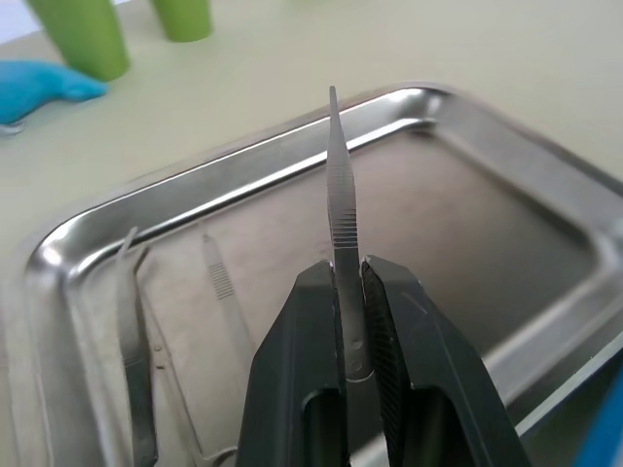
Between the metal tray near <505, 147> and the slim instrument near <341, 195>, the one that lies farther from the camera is the metal tray.
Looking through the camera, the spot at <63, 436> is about 14.1 centimeters away.
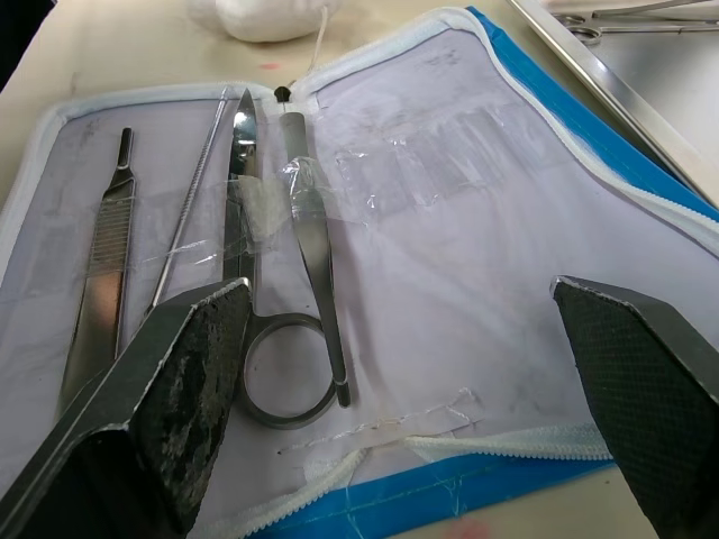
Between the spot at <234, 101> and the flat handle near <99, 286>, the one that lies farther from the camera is the spot at <234, 101>.
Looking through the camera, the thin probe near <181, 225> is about 12.0 centimeters away.
